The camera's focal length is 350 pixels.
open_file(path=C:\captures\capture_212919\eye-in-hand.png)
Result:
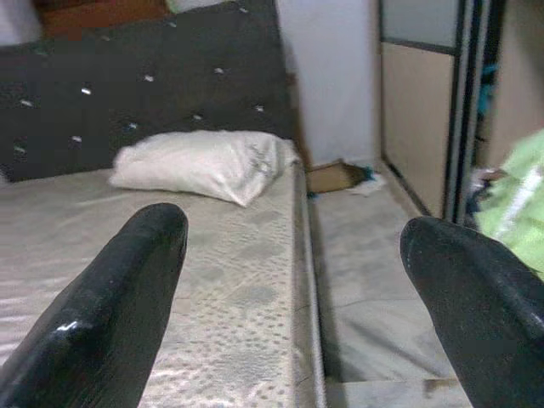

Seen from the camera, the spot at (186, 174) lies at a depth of 1076 mm.
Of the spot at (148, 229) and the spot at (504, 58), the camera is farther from the spot at (504, 58).
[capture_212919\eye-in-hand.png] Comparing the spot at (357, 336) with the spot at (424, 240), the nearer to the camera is the spot at (424, 240).
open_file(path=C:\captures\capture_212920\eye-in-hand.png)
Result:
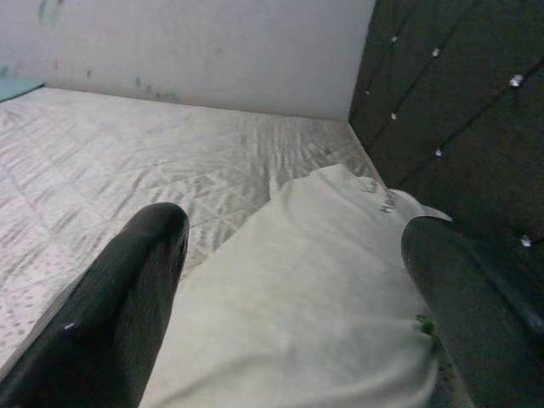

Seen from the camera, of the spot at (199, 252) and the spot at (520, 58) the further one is the spot at (199, 252).
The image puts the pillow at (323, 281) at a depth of 384 mm.
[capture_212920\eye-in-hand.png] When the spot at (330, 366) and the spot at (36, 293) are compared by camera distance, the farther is the spot at (36, 293).
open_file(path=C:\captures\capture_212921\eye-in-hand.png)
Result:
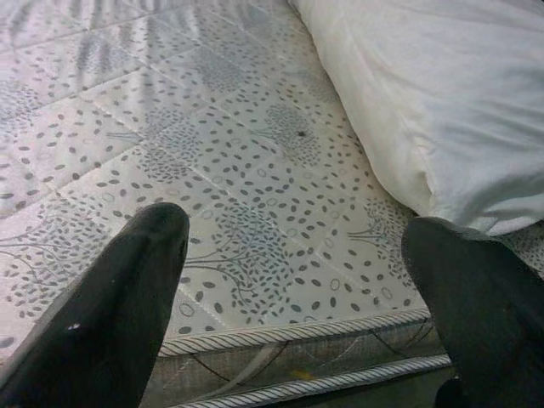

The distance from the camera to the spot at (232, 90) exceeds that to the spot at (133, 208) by 138 mm.
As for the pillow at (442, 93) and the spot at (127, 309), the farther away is the pillow at (442, 93).
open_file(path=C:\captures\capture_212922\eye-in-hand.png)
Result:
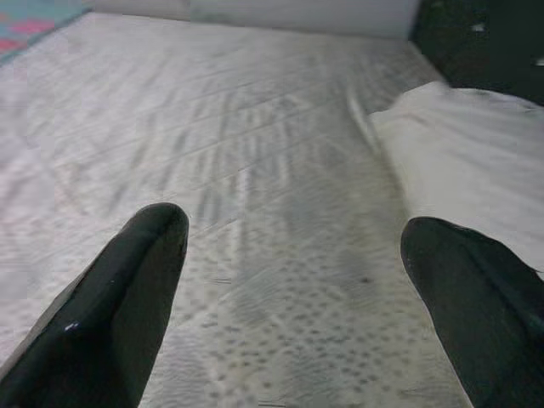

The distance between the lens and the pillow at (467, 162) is 452 mm.
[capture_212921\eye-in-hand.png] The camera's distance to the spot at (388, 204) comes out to 377 mm.
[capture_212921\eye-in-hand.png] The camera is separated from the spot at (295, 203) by 338 mm.
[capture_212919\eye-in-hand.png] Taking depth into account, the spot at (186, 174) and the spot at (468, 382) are 1060 mm apart.
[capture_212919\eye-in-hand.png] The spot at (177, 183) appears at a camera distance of 1111 mm.
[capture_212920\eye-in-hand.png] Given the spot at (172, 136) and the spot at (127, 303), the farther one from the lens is the spot at (172, 136).
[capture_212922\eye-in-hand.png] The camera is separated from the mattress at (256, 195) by 581 mm.
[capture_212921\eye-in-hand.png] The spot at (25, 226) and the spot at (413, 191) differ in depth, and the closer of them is the spot at (25, 226).
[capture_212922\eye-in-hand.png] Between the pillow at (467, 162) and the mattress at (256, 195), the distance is 315 mm.
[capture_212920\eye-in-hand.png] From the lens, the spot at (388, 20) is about 1001 mm away.
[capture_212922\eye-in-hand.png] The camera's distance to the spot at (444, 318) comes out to 82 mm.
